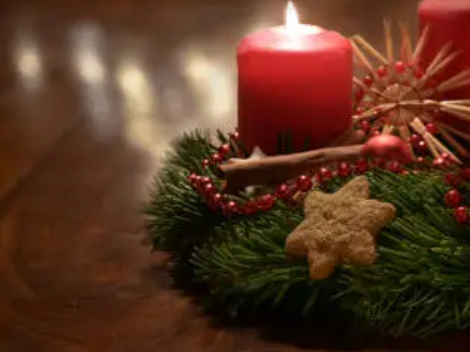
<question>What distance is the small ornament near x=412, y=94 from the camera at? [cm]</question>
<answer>108.8</answer>
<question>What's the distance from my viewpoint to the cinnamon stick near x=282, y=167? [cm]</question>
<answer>100.4</answer>
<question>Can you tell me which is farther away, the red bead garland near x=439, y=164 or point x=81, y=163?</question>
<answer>point x=81, y=163</answer>
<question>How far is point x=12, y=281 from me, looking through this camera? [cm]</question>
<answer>101.0</answer>
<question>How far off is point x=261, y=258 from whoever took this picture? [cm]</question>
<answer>95.0</answer>
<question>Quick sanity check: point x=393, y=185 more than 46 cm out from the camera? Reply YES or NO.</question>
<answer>YES</answer>
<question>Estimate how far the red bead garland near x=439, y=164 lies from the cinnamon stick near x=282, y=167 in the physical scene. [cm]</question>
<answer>8.9</answer>
